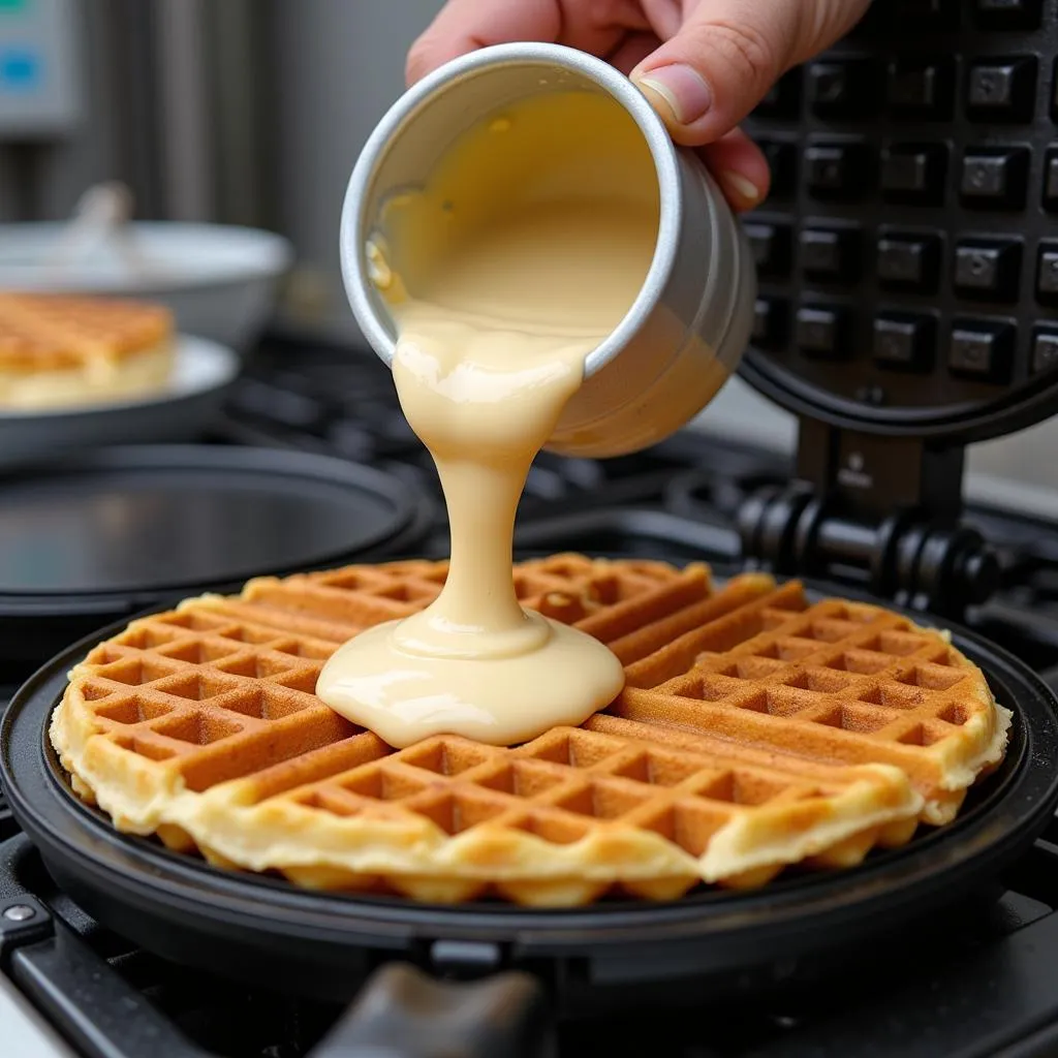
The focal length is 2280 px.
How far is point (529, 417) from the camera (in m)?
0.45
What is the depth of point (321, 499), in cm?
71.5
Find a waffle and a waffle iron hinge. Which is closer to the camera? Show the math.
Waffle: pixel (555, 807), depth ~ 41.2 cm
Waffle iron hinge: pixel (874, 521), depth ~ 56.1 cm
Comparison: 41.2 < 56.1
Closer: waffle
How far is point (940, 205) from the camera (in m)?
0.53
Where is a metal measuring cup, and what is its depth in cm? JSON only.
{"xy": [671, 294], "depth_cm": 44.9}
